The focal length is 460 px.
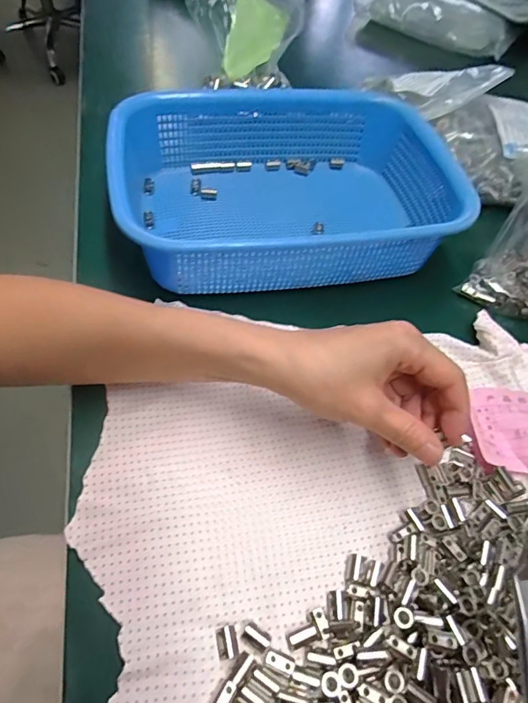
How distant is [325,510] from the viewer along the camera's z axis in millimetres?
285

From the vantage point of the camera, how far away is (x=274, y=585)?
0.258 metres

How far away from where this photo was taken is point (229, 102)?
0.432 m

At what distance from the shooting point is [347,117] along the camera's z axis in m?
0.459

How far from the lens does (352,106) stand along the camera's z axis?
45.0 cm

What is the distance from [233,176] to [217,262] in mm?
177

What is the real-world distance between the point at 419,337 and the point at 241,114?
317 millimetres

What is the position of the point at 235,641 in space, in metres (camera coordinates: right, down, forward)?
(-0.015, 0.153, 0.240)

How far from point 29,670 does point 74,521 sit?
0.534 ft

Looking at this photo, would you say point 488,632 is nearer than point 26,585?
Yes

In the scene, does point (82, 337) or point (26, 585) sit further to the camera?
point (26, 585)

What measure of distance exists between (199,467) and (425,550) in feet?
0.477

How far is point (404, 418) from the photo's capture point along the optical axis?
0.809 feet

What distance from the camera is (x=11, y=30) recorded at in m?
2.143

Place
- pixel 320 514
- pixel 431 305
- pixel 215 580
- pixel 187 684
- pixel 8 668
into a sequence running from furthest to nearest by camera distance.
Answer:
pixel 431 305
pixel 8 668
pixel 320 514
pixel 215 580
pixel 187 684

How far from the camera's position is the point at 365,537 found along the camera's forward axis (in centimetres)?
27.8

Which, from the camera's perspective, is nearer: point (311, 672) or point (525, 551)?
point (311, 672)

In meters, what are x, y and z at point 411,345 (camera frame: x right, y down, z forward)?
(0.078, -0.003, 0.240)

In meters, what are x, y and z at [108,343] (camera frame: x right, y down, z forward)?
(-0.090, -0.005, 0.265)

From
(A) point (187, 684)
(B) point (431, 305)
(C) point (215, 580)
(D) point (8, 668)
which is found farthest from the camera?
(B) point (431, 305)

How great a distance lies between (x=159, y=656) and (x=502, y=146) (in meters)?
0.530

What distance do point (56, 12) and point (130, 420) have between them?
2.576 meters

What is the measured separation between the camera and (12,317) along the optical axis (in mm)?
261
